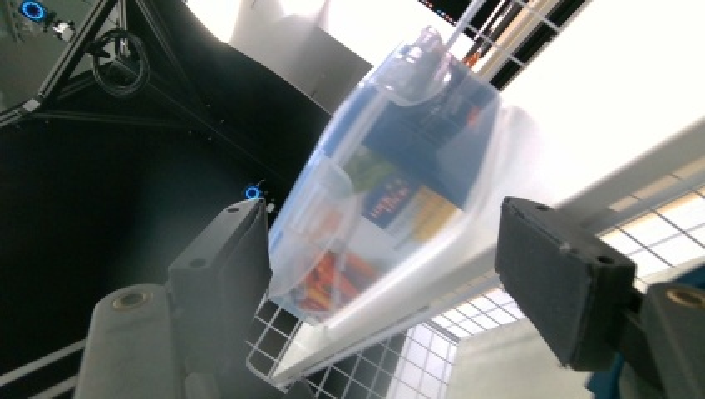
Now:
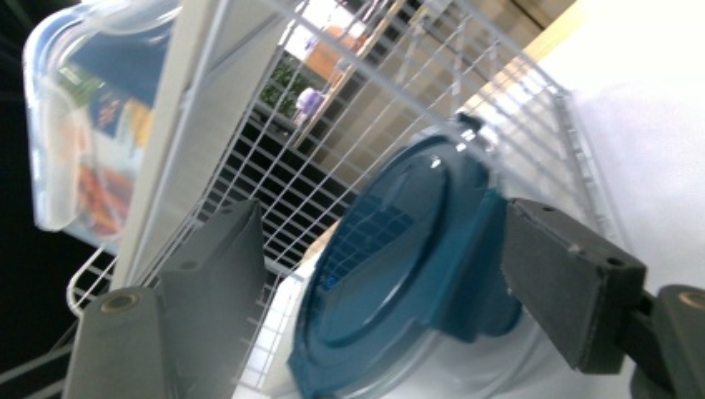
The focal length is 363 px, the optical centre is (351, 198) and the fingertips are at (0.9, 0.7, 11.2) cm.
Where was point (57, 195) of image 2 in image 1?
[279, 271]
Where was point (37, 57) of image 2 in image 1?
[330, 140]
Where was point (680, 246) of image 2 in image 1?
out of view
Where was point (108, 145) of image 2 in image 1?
[372, 234]
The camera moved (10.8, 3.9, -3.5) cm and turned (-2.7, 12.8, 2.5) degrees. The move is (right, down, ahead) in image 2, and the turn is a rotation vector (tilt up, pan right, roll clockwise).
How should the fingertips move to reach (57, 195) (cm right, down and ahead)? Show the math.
Same point in image 1: (279, 271)
Lens distortion: small
Without the rotation = (279, 271) rotated by (2.7, -12.8, -2.5) degrees = (194, 263)
Shift in x = 194 - 57 = 137 px
Pixels from centre = 194 - 351 = -157 px
Depth = (focal length * move right - pixels from centre * move ahead) / shift = (363 * 10.8 - (-157) * (-3.5)) / 137 = (3920.4 - 549.5) / 137 = 3370.9 / 137 = 24.6 cm
Right of the camera: about -20.2 cm
Down from the camera: about -0.2 cm
From the fingertips = (right, down, depth) - fingertips = (-20.2, -0.2, 24.6) - (0.9, 0.7, 11.2) = (-21.1, -0.9, 13.4) cm
If I closed now, would that point be between the fingertips? no
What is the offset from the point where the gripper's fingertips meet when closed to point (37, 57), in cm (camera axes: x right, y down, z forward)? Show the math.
Same point in image 1: (330, 140)
Lens distortion: small
Without the rotation = (330, 140) rotated by (2.7, -12.8, -2.5) degrees = (243, 122)
Shift in x = 243 - 37 = 206 px
Pixels from centre = 243 - 351 = -108 px
Depth = (focal length * move right - pixels from centre * move ahead) / shift = (363 * 10.8 - (-108) * (-3.5)) / 206 = (3920.4 - 378) / 206 = 3542.4 / 206 = 17.2 cm
Right of the camera: about -15.1 cm
Down from the camera: about -6.8 cm
From the fingertips = (right, down, depth) - fingertips = (-15.1, -6.8, 17.2) - (0.9, 0.7, 11.2) = (-16.0, -7.5, 6.0) cm
If I closed now, would that point be between the fingertips? no
